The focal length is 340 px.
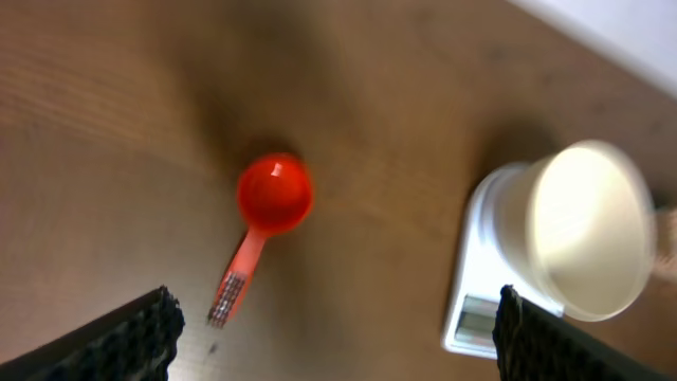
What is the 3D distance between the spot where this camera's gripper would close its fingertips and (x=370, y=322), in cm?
27.7

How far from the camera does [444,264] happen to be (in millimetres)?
389

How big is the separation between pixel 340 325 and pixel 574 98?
0.459 metres

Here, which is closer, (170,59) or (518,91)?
(170,59)

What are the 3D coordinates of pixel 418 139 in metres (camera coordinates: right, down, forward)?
(0.088, -0.060, 0.394)

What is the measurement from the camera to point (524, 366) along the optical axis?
8.4 centimetres

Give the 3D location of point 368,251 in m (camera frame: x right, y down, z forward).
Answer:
(0.028, 0.062, 0.359)

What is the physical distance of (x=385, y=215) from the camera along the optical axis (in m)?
0.370

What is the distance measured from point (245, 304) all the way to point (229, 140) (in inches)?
6.00

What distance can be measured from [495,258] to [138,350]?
1.186 ft

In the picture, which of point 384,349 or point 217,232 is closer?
point 217,232

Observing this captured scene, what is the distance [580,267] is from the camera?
1.257 ft

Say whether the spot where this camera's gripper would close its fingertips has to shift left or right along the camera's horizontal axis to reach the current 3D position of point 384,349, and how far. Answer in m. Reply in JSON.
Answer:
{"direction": "right", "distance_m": 0.045}

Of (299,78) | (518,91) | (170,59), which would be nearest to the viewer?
(170,59)

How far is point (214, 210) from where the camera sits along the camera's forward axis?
31.1 cm

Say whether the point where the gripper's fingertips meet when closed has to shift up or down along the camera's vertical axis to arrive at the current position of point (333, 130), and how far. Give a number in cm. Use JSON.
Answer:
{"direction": "up", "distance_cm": 9.7}

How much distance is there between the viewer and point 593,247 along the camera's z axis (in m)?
0.387

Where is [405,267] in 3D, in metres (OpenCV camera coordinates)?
(0.069, 0.082, 0.372)

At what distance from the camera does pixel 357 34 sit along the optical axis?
1.250ft

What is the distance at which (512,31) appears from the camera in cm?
46.3

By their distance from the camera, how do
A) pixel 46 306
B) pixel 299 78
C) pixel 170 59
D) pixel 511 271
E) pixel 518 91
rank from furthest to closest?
pixel 518 91 → pixel 511 271 → pixel 299 78 → pixel 170 59 → pixel 46 306

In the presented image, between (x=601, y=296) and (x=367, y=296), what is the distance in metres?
0.237

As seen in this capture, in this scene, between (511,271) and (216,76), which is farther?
(511,271)

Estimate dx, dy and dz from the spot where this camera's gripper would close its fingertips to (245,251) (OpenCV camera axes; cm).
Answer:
(-8.3, 1.9, 20.5)

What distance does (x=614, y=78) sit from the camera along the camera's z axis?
1.737 ft

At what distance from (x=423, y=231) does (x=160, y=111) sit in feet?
0.950

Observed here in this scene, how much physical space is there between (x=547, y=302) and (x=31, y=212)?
20.43 inches
